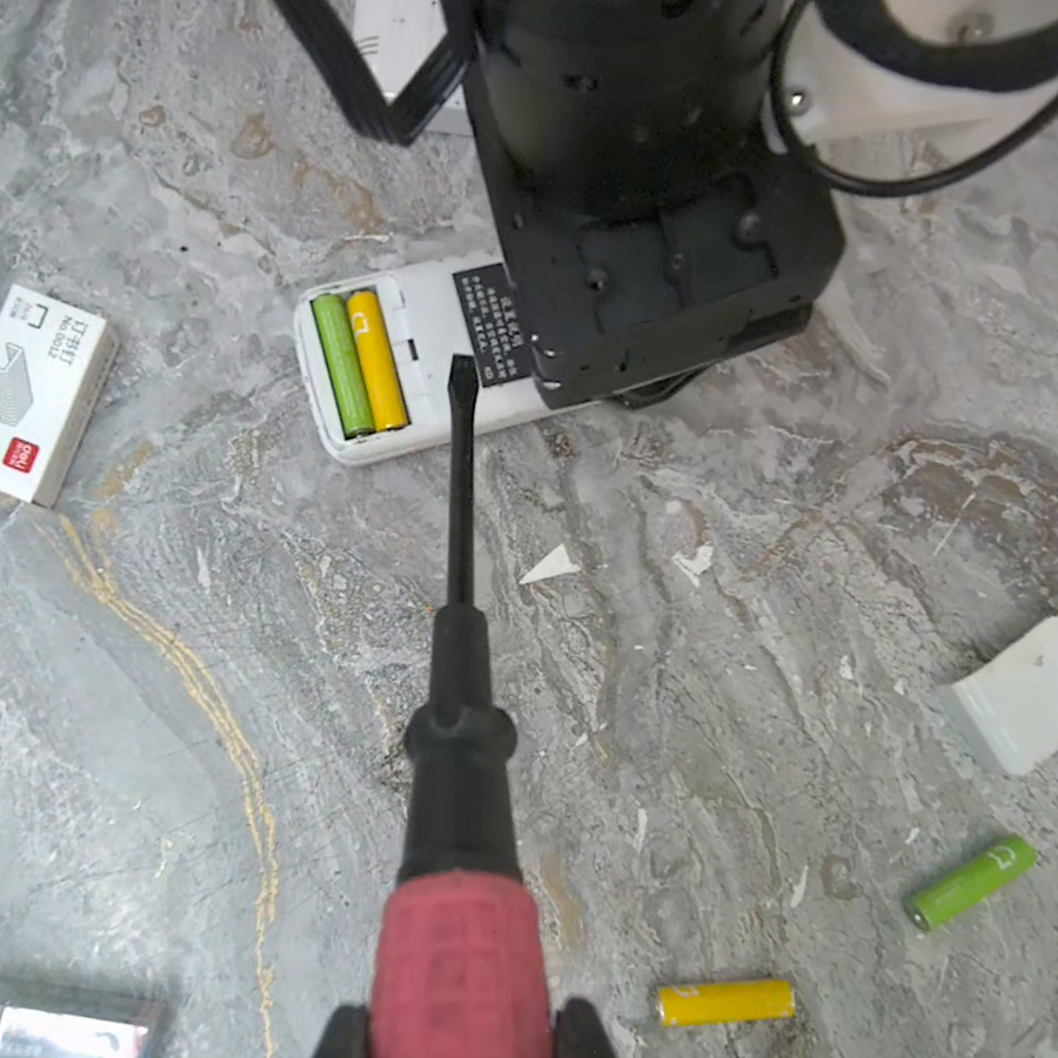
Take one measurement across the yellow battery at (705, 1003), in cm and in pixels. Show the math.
Actual size: about 4.2 cm
Edge pixels: (658, 1007), (794, 997)
Size in pixels = sqrt((794 - 658)^2 + (1007 - 997)^2) = 136 px
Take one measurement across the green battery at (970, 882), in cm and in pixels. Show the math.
Actual size: about 4.5 cm
Edge pixels: (911, 919), (1029, 846)
Size in pixels = sqrt((1029 - 911)^2 + (919 - 846)^2) = 139 px
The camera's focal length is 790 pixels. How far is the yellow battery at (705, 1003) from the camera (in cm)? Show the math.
Depth = focal length * actual size / size in pixels = 790 * 4.2 / 136 = 24.4 cm
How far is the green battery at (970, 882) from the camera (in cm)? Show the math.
Depth = focal length * actual size / size in pixels = 790 * 4.5 / 139 = 25.6 cm
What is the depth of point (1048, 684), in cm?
25.7
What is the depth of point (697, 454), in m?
0.269
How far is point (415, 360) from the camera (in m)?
0.247
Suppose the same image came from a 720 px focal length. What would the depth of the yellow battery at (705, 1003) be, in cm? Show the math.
Depth = focal length * actual size / size in pixels = 720 * 4.2 / 136 = 22.2 cm
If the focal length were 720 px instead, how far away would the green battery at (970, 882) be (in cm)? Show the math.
Depth = focal length * actual size / size in pixels = 720 * 4.5 / 139 = 23.3 cm
